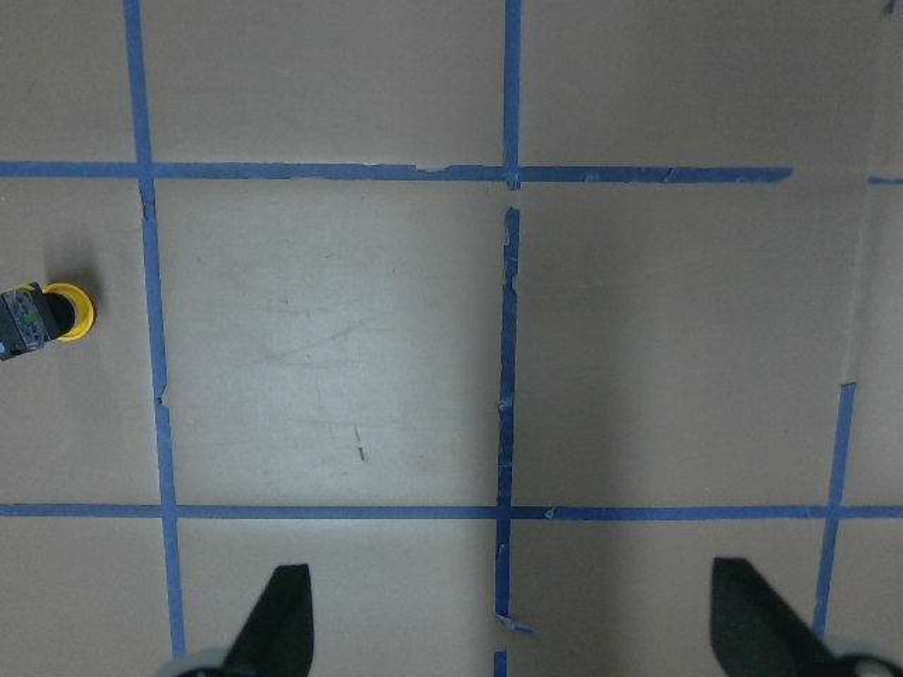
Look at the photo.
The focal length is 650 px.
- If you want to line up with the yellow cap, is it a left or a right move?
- left
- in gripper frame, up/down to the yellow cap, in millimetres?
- up 58 millimetres
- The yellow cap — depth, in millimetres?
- 428 millimetres
